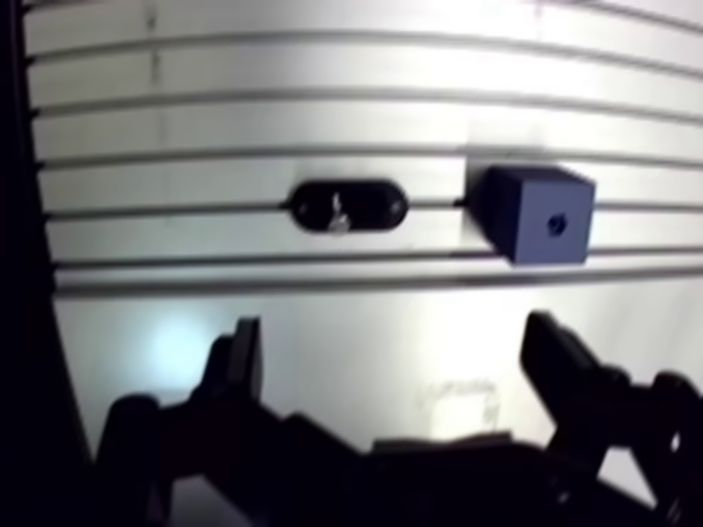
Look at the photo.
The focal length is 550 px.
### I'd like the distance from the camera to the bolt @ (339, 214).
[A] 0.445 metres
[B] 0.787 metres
A

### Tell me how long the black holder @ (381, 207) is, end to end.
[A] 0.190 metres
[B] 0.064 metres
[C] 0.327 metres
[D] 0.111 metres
D

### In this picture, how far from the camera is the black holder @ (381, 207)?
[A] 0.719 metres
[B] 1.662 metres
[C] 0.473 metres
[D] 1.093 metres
C

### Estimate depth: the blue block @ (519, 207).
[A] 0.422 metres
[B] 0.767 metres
A

